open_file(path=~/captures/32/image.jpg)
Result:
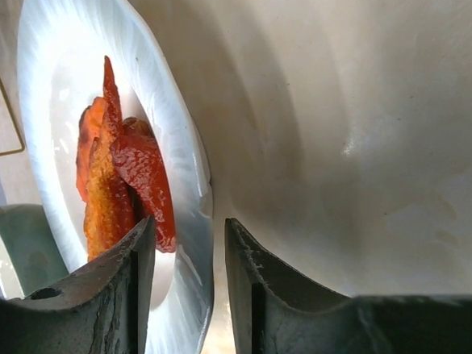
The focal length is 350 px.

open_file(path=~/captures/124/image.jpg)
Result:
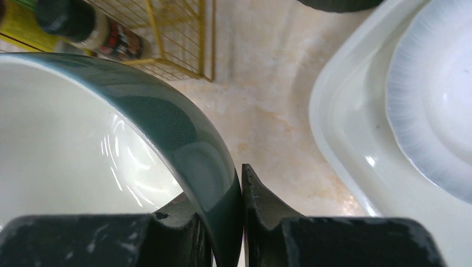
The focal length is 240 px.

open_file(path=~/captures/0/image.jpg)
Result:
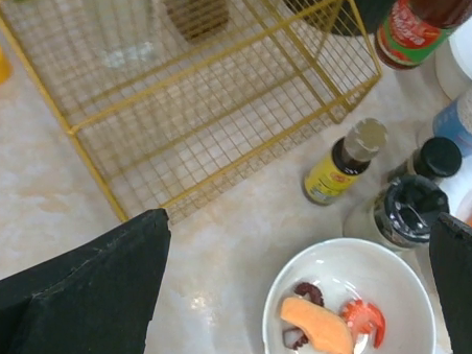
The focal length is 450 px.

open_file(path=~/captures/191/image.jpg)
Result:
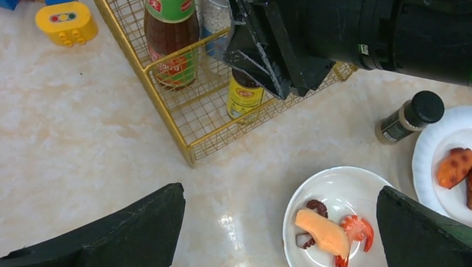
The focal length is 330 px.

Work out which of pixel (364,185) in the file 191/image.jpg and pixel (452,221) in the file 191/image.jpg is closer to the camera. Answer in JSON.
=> {"value": "pixel (452,221) in the file 191/image.jpg"}
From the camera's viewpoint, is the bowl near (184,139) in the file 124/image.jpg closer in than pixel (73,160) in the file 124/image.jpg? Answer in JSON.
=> {"value": true}
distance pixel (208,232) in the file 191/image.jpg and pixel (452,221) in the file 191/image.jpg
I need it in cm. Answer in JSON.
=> {"value_cm": 34.9}
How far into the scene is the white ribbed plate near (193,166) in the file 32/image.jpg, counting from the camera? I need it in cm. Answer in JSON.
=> {"value_cm": 12.1}
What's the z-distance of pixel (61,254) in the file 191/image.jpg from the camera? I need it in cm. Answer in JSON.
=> {"value_cm": 7.7}
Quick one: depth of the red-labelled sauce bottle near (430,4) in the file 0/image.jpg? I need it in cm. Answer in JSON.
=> {"value_cm": 29.4}
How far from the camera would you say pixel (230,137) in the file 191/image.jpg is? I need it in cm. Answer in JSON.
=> {"value_cm": 44.9}
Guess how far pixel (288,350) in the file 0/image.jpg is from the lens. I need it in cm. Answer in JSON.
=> {"value_cm": 41.9}
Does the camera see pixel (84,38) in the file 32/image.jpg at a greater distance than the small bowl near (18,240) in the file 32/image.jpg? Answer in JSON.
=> {"value": false}
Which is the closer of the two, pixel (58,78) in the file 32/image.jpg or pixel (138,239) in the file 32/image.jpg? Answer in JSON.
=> {"value": "pixel (138,239) in the file 32/image.jpg"}
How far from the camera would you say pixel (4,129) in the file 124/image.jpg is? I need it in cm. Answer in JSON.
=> {"value_cm": 12.6}
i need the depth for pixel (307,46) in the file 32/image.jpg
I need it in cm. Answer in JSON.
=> {"value_cm": 11.4}
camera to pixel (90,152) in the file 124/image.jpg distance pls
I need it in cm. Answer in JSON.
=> {"value_cm": 17.1}
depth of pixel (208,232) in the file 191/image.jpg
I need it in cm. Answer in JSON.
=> {"value_cm": 41.4}
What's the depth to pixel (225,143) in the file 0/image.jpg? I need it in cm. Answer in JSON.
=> {"value_cm": 49.0}
